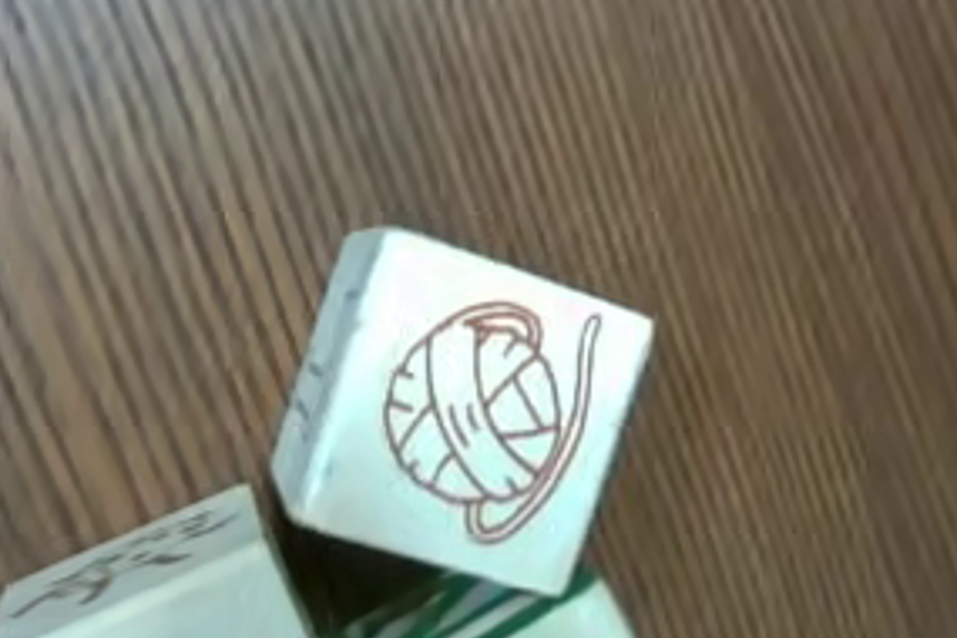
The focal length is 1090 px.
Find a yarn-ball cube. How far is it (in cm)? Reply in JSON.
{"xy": [458, 431], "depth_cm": 10.6}
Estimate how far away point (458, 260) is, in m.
0.105
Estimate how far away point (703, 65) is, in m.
0.138
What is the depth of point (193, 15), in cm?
12.5
